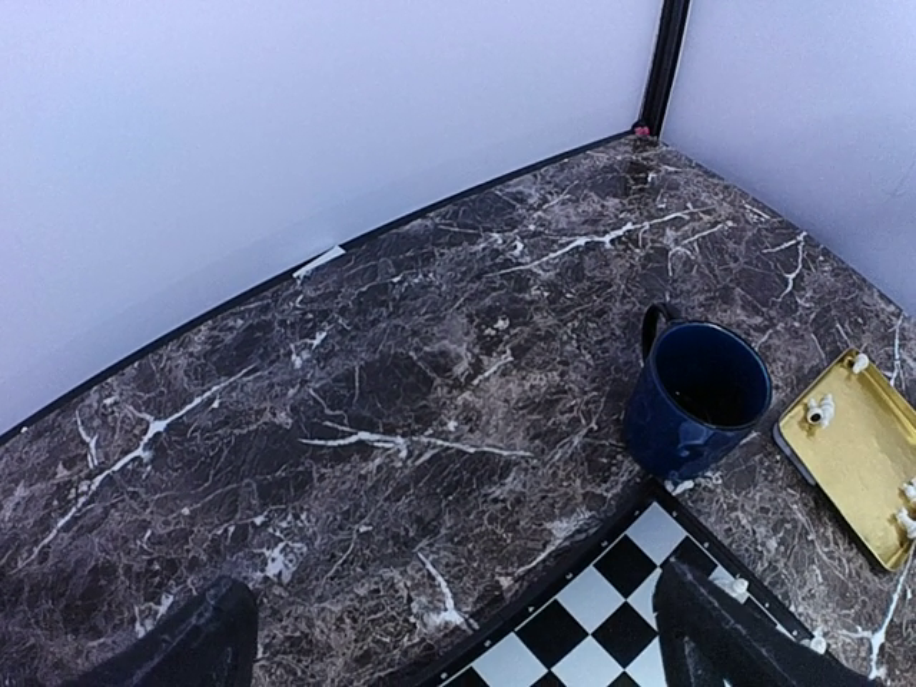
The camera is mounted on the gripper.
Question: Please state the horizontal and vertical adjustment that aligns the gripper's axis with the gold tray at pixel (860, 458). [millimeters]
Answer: Right 364mm, down 134mm.

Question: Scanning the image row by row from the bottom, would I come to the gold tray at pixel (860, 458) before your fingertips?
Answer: No.

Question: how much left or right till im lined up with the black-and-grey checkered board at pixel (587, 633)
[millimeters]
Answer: Right 81mm.

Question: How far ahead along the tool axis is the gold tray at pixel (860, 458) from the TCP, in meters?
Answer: 0.190m.

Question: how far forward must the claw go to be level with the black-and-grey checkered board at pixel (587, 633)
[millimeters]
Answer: 96mm.

